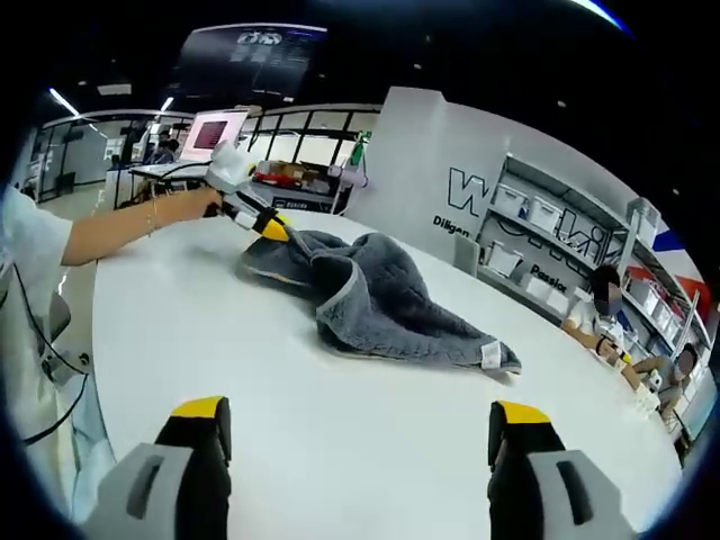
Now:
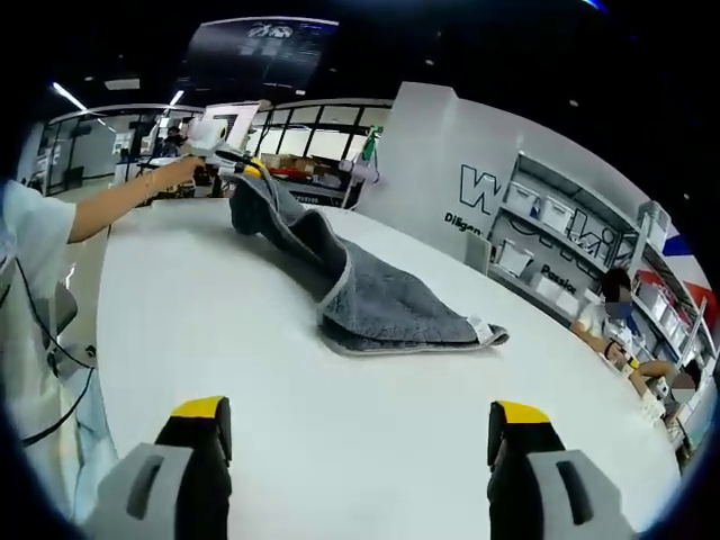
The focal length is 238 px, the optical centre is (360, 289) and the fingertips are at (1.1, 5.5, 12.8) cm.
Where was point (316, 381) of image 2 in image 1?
[316, 387]
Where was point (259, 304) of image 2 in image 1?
[258, 312]
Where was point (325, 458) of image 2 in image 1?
[325, 459]
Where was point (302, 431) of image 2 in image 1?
[303, 434]
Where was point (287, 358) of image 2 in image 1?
[287, 364]
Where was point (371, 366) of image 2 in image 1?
[371, 373]
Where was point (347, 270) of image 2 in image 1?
[350, 284]
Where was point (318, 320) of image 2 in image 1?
[316, 326]
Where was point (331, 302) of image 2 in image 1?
[327, 311]
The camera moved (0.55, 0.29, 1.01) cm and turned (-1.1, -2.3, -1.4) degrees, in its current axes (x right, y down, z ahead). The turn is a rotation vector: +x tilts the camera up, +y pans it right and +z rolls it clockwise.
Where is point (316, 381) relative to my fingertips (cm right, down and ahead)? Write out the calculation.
Match in image 1: (316, 387)
Lens distortion: small
Without the rotation = (316, 387) rotated by (1.1, 2.3, 1.4) degrees = (324, 380)
Parallax in x = 324 - 316 = 8 px, too small to triangulate
Depth by eye ≈ 20.4 cm
Right of the camera ≈ -4.1 cm
Down from the camera ≈ 8.5 cm
Offset = (right, down, depth) - fingertips = (-4.1, 8.5, 20.4) - (1.1, 5.5, 12.8) = (-5.2, 3.0, 7.6) cm
Between the fingers? no
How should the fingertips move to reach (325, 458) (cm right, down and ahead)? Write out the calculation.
Match in image 1: (325, 459)
Lens distortion: too large to triangulate
Depth by eye ≈ 13.8 cm
Right of the camera ≈ -2.5 cm
Down from the camera ≈ 12.1 cm
Offset = (right, down, depth) - fingertips = (-2.5, 12.1, 13.8) - (1.1, 5.5, 12.8) = (-3.6, 6.6, 1.0) cm
Between the fingers? no
